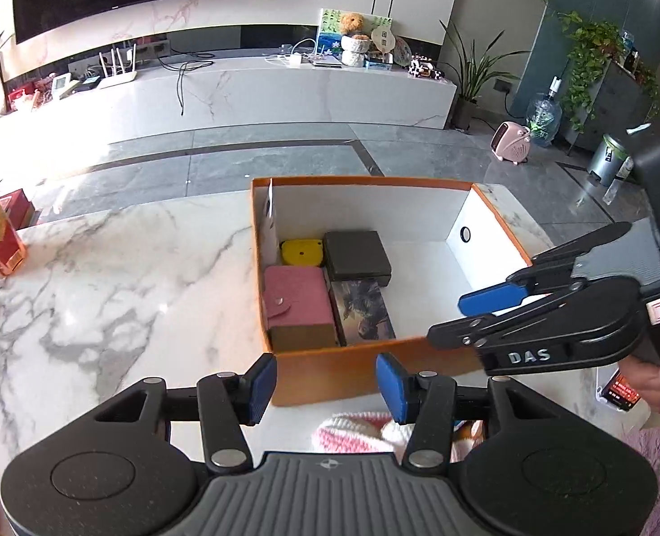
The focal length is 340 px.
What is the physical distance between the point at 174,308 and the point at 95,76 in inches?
58.82

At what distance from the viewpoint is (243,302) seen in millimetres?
347

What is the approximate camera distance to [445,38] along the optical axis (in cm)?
143.7

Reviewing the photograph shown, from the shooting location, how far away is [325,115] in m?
1.449

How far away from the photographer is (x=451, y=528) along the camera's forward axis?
39 mm

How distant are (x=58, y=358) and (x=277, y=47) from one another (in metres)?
1.645

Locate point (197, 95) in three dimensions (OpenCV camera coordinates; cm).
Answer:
(-55.2, -73.2, 120.5)

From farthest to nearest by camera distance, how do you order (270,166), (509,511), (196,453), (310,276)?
1. (270,166)
2. (310,276)
3. (196,453)
4. (509,511)

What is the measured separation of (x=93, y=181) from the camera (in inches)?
40.89

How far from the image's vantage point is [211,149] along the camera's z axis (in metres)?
1.224

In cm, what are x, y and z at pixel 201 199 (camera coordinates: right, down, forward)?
(-18.4, -9.9, 45.0)

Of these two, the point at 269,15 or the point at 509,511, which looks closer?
the point at 509,511

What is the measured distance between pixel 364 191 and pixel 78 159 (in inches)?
57.01

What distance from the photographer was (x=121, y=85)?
1.040m

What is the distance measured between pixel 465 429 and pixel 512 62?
2.222 meters

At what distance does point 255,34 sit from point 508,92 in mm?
1627

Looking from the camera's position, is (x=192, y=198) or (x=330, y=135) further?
(x=330, y=135)

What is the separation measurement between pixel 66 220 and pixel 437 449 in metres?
0.546

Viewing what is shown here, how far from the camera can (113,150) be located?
1.183 meters

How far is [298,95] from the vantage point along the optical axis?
1343mm

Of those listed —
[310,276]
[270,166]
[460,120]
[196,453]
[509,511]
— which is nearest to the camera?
[509,511]

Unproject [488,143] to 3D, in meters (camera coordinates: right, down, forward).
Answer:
(0.911, -0.727, 1.692)
